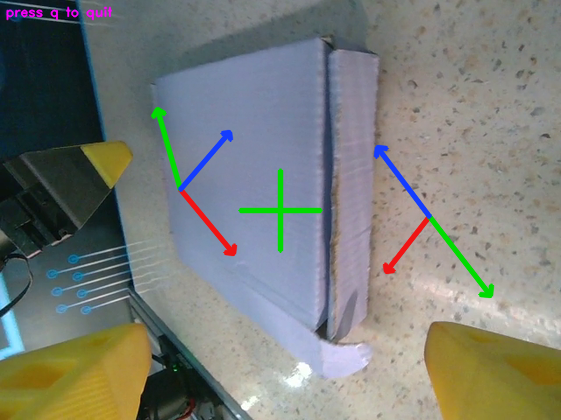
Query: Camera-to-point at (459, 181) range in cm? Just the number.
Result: 13.2
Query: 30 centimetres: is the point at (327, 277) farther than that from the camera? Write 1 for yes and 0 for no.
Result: 0
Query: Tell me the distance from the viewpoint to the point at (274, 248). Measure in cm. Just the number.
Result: 18.3
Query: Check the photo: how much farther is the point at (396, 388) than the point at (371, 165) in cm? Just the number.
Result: 2.6
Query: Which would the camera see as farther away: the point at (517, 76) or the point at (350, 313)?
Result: point at (350, 313)
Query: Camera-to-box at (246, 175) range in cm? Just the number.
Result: 19.3
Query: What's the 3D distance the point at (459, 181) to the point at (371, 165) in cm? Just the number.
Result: 3.7
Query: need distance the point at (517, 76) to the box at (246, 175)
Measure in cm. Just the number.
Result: 13.0
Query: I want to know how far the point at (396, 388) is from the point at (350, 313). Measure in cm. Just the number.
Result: 5.2
